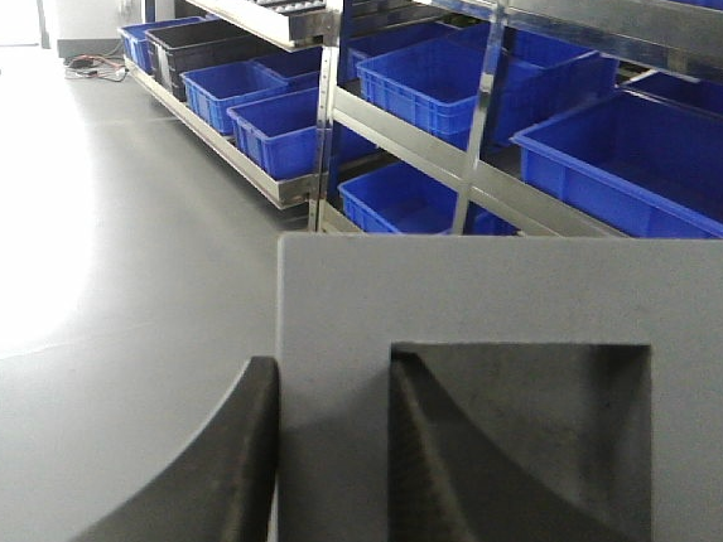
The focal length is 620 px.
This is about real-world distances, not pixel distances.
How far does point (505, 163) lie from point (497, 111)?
0.390 ft

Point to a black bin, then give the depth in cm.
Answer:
[202, 44], 265.5 cm

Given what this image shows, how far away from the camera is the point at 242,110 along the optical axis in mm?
2261

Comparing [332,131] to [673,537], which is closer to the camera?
[673,537]

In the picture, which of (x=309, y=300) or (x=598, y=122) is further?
(x=598, y=122)

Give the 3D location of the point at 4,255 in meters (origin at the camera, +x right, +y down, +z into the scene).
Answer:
(-1.143, -0.050, 1.960)

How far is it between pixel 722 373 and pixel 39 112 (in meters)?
3.495

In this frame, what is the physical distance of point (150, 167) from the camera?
262.4cm

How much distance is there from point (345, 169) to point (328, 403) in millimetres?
2072

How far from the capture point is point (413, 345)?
121mm

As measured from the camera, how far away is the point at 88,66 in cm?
378.9

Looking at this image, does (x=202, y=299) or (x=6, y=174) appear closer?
(x=202, y=299)

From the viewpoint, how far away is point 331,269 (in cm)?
11.8

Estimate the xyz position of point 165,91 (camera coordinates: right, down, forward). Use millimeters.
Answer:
(-917, -844, 2860)

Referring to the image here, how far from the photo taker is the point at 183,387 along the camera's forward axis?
153.5 cm

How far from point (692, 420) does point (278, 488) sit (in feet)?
0.269

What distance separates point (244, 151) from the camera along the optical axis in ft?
7.492

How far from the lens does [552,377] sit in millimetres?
138
